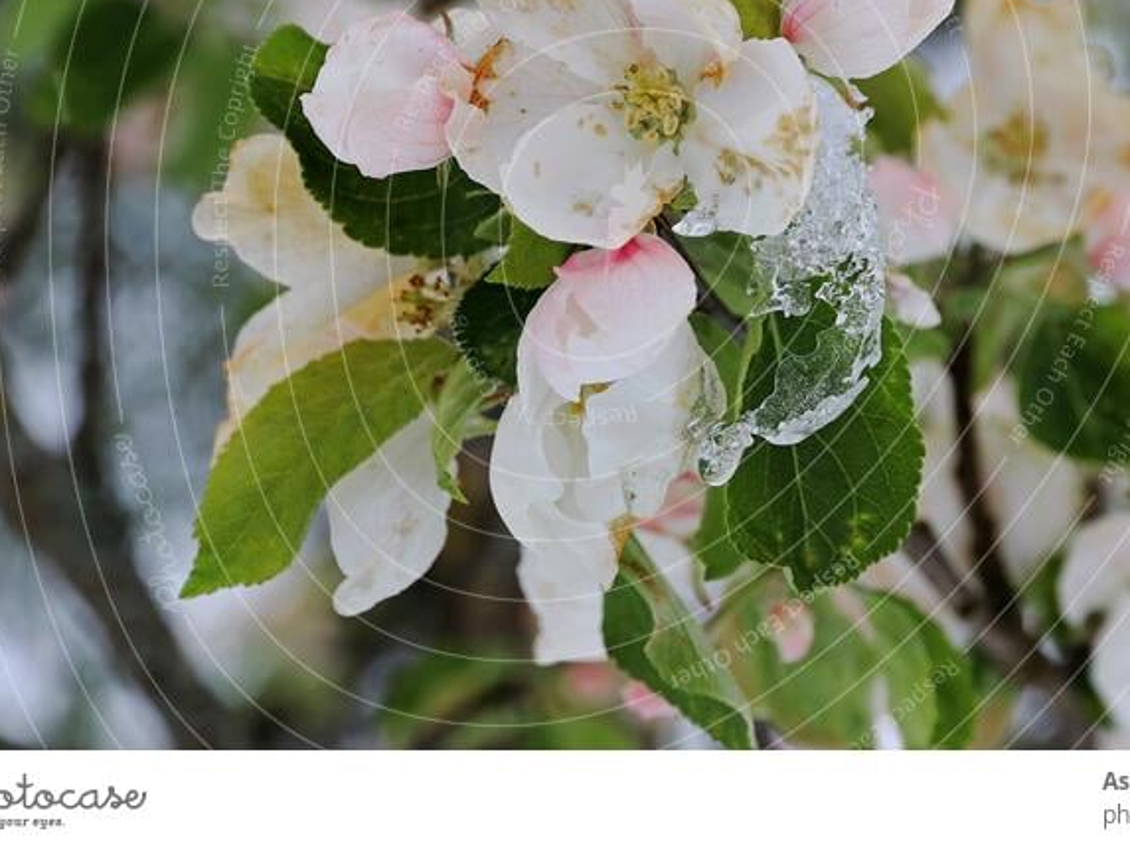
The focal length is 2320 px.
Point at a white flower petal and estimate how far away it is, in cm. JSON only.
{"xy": [388, 520], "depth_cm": 29.0}
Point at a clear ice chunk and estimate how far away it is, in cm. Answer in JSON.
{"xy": [816, 281], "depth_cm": 27.1}
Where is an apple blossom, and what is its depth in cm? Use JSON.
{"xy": [322, 324], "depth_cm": 27.7}
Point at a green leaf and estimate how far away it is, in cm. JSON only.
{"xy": [834, 484], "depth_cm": 28.0}
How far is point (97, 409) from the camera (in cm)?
35.3
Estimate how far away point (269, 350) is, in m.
0.286
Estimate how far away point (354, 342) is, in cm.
27.6
